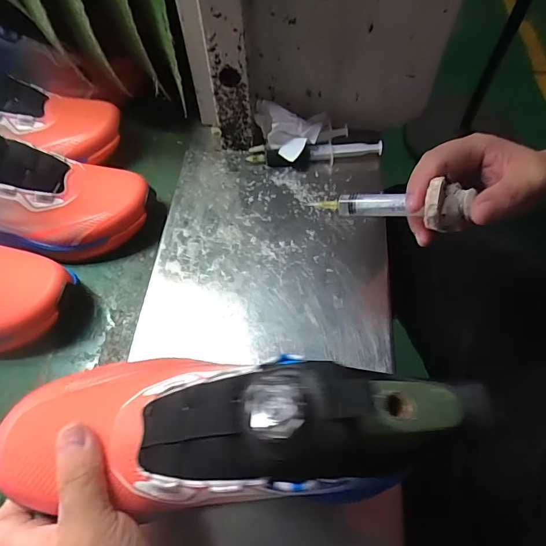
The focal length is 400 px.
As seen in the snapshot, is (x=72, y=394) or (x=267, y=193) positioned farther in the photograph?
(x=267, y=193)

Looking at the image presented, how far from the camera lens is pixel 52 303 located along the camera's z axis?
0.379 m

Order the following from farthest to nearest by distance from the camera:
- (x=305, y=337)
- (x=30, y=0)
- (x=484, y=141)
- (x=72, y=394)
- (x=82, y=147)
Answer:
(x=82, y=147) > (x=30, y=0) > (x=305, y=337) > (x=484, y=141) > (x=72, y=394)

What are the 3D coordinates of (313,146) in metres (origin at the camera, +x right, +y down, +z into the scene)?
(0.048, -0.151, 0.477)

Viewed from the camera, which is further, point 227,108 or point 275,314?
point 227,108

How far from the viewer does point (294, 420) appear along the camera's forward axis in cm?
17.5

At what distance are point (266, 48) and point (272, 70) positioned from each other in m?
0.025

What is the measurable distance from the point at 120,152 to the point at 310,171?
254 mm

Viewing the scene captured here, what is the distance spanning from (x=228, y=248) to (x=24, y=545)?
11.07 inches

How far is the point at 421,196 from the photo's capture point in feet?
0.933

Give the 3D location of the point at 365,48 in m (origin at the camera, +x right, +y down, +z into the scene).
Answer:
(0.099, -0.240, 0.429)

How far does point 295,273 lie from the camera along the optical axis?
1.321ft

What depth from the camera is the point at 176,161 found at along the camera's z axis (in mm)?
539

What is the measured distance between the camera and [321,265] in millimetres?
408

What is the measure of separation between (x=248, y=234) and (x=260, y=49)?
19.9cm

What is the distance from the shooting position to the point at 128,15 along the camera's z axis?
412mm

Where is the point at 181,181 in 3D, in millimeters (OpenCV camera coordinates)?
(-108, -108, 472)

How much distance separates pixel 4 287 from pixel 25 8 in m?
0.300

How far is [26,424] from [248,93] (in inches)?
14.31

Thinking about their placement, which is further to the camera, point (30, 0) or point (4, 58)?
point (4, 58)

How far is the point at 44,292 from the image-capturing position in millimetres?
377

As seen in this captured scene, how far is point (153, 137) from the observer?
0.546 m

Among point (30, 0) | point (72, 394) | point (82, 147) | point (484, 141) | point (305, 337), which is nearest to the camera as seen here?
point (72, 394)
